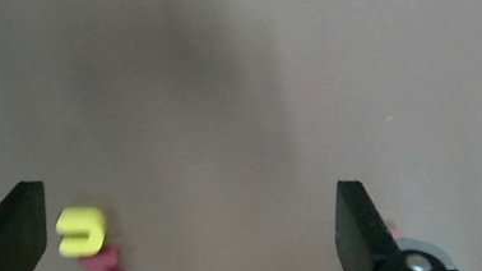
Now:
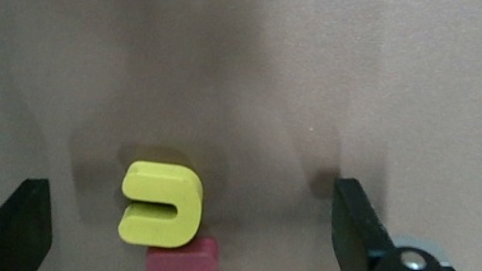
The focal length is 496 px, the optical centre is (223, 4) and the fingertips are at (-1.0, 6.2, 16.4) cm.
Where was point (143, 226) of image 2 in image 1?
[72, 247]
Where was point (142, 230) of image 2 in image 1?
[71, 249]
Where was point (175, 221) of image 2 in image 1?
[89, 242]
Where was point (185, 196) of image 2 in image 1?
[94, 228]
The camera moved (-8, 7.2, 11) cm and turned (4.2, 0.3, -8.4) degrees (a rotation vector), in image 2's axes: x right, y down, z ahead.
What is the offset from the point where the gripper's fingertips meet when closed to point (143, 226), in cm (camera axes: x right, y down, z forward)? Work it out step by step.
In image 1: (72, 247)
Lens distortion: small
Without the rotation = (72, 247) rotated by (-4.2, -0.3, 8.4) degrees = (25, 268)
Disparity in x = 25 - 143 = -118 px
Pixels from centre = 25 - 223 = -198 px
Depth = (focal length × move right - pixels from centre × move ahead) / disparity = (496 × (-8) - (-198) × 11) / (-118) = (-3968 - (-2178)) / (-118) = -1790 / (-118) = 15.2 cm
Right of the camera = (x - centre x) × depth / focal length = (143 - 223) × 15.2 / 496 = -2.5 cm
Down from the camera = (y - centre y) × depth / focal length = (226 - 4) × 15.2 / 496 = 6.8 cm
From the fingertips = (right, down, depth) - fingertips = (-2.5, 6.8, 15.2) - (-1.0, 6.2, 16.4) = (-1.5, 0.6, -1.2) cm
Would the fingertips close on that exact spot? yes
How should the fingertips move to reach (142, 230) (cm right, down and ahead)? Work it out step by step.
In image 1: (71, 249)
Lens distortion: small
Without the rotation = (71, 249) rotated by (-4.2, -0.3, 8.4) degrees = (24, 270)
Disparity in x = 24 - 142 = -118 px
Pixels from centre = 24 - 223 = -199 px
Depth = (focal length × move right - pixels from centre × move ahead) / disparity = (496 × (-8) - (-199) × 11) / (-118) = (-3968 - (-2189)) / (-118) = -1779 / (-118) = 15.1 cm
Right of the camera = (x - centre x) × depth / focal length = (142 - 223) × 15.1 / 496 = -2.5 cm
Down from the camera = (y - centre y) × depth / focal length = (230 - 4) × 15.1 / 496 = 6.9 cm
From the fingertips = (right, down, depth) - fingertips = (-2.5, 6.9, 15.1) - (-1.0, 6.2, 16.4) = (-1.5, 0.7, -1.3) cm
Would the fingertips close on that exact spot? yes
